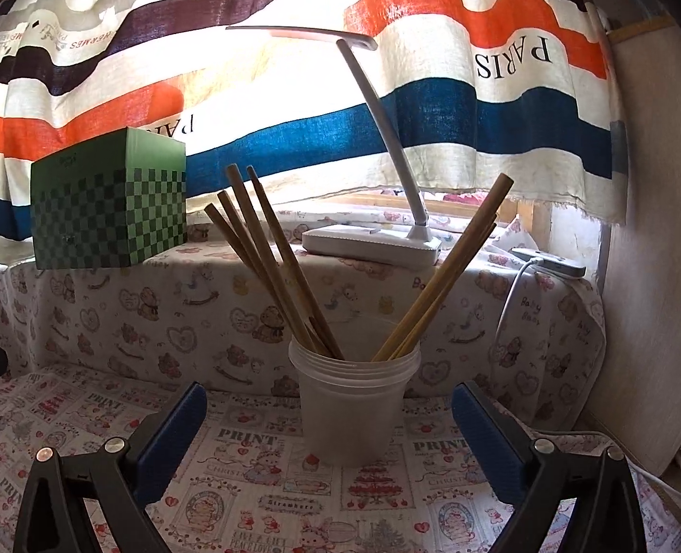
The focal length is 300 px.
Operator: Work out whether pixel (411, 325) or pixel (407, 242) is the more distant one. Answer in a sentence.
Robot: Pixel (407, 242) is deeper.
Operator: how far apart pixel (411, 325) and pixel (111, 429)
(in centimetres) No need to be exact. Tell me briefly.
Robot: 28cm
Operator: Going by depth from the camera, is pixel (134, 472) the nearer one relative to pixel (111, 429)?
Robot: yes
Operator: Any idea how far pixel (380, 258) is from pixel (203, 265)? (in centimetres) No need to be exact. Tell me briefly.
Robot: About 16cm apart.
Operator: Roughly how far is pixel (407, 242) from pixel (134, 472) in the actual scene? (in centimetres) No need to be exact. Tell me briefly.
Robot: Around 24cm, point to point.
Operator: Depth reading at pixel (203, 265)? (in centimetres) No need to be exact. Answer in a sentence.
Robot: That's 25cm.
